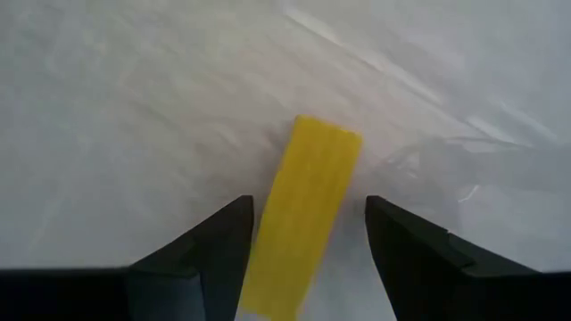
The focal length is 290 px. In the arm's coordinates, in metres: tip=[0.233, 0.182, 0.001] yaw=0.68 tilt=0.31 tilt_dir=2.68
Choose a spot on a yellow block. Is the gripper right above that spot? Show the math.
Yellow block: at (312, 179)
Going straight down, the gripper lands at: (312, 209)
Gap right in the image ≈ 0.001 m
Gap up in the image ≈ 0.012 m
Image right, in the arm's axes = (cos(yaw), sin(yaw)) = (cos(0.68), sin(0.68)) = (0.778, 0.629)
Image up, in the arm's axes = (-sin(yaw), cos(yaw)) = (-0.629, 0.778)
Move = gap right * image right + gap up * image up = 0.001 * (0.778, 0.629) + 0.012 * (-0.629, 0.778) = (-0.007, 0.010) m
Target = tip + move = (0.233, 0.182) + (-0.007, 0.010) = (0.226, 0.192) m
Length of the move = sqrt((-0.007)^2 + 0.010^2) = 0.012 m
Lined up (within 0.02 m)? 0.012 < 0.02, so yes
